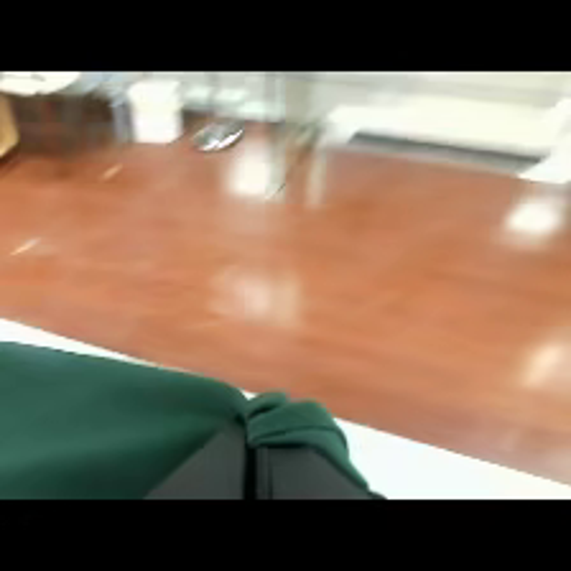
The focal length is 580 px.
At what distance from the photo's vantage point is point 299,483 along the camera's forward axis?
13.9 centimetres

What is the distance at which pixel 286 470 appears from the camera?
0.489ft

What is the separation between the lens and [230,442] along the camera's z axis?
16.8 centimetres
